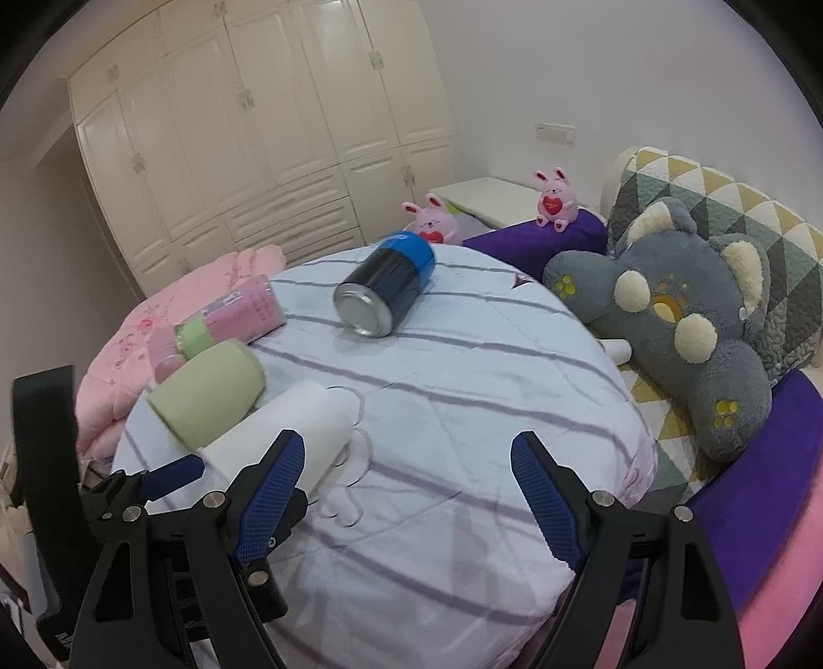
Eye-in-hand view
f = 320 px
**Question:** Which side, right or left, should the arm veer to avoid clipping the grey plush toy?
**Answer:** left

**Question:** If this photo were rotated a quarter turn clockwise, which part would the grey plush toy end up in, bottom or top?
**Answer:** bottom

